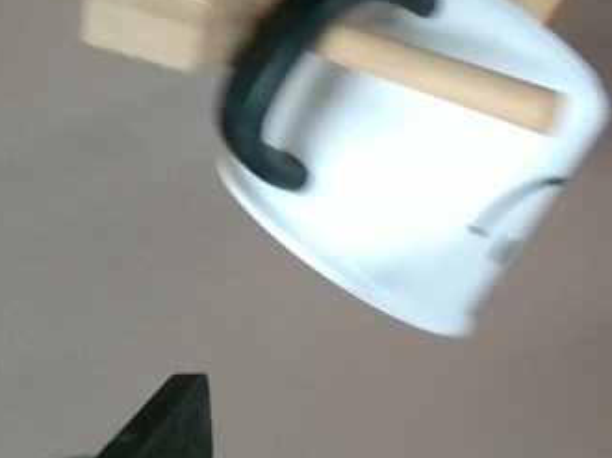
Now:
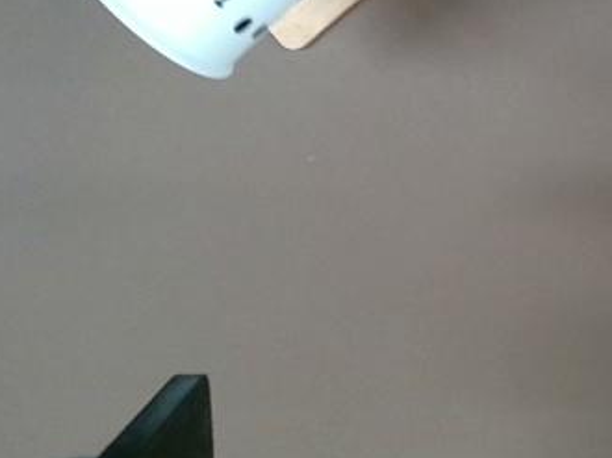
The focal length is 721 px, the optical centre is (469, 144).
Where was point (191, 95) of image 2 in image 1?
hidden
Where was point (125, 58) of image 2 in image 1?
[255, 238]
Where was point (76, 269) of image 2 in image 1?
out of view
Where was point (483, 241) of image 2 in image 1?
out of view
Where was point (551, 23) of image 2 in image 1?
out of view
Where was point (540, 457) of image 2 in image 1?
out of view
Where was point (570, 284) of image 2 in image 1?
out of view
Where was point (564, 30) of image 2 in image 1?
out of view
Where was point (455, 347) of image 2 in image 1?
out of view
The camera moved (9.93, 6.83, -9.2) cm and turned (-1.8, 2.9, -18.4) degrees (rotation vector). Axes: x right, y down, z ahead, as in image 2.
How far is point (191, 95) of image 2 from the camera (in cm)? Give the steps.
Same point in image 1: hidden, so can't triangulate
Depth by eye ≈ 60.2 cm
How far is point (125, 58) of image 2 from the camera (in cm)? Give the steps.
Same point in image 1: (255, 238)
Lens distortion: small
Without the rotation = (255, 238) rotated by (1.8, -2.9, 18.4) degrees = (200, 138)
Shift in y = 138 − 58 = 80 px
Pixels from centre = 138 − 144 = -6 px
Depth = (focal length × move down − pixels from centre × move ahead) / shift = (721 × 6.83 − (-6) × (-9.2)) / 80 = (4924.43 − 55.2) / 80 = 4869.23 / 80 = 60.9 cm
